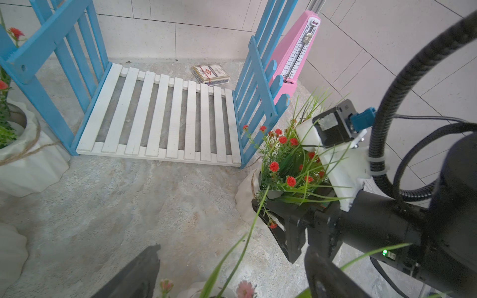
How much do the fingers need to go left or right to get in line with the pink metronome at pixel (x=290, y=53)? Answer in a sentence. The arm's lateral step to align the jaws with the pink metronome at pixel (x=290, y=53) is 14.0 centimetres right.
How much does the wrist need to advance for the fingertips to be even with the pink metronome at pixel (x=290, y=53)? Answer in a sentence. Looking down the gripper's axis, the fingertips are behind the pink metronome at pixel (x=290, y=53) by 40.1 centimetres.
